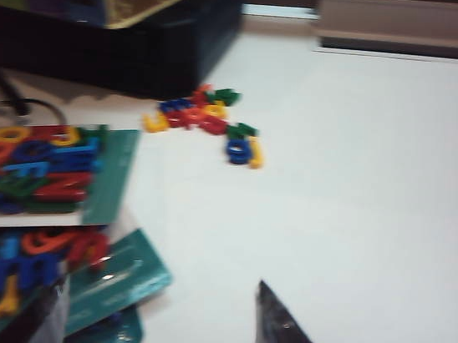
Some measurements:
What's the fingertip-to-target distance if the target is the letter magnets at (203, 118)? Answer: about 30.1 centimeters
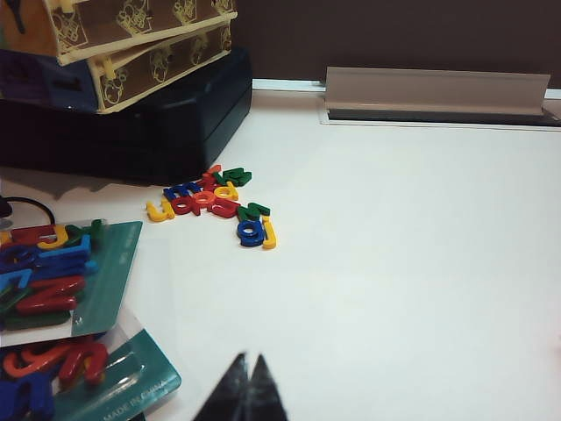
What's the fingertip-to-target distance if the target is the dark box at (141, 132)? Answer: about 33.5 centimeters
